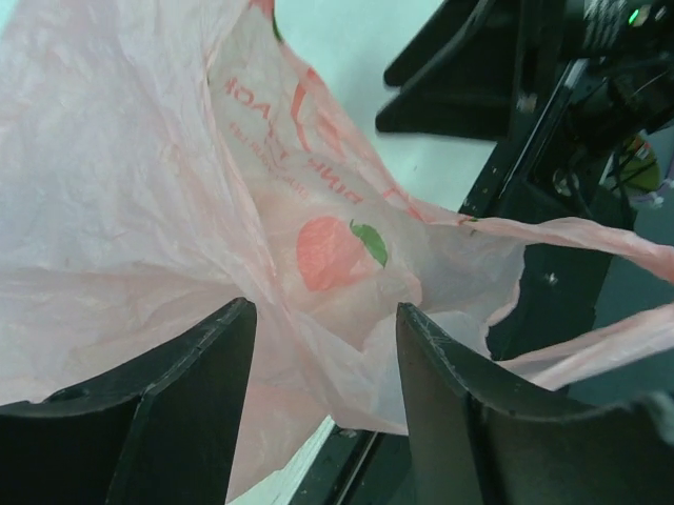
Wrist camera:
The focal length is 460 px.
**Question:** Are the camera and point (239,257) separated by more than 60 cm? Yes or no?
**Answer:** No

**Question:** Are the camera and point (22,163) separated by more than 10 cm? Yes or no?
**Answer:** Yes

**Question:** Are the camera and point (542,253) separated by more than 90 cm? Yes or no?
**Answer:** No

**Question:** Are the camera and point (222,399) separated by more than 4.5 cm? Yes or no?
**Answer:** Yes

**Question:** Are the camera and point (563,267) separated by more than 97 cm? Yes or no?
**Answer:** No

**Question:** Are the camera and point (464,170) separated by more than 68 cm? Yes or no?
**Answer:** No

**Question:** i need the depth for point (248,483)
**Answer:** About 31.0 cm

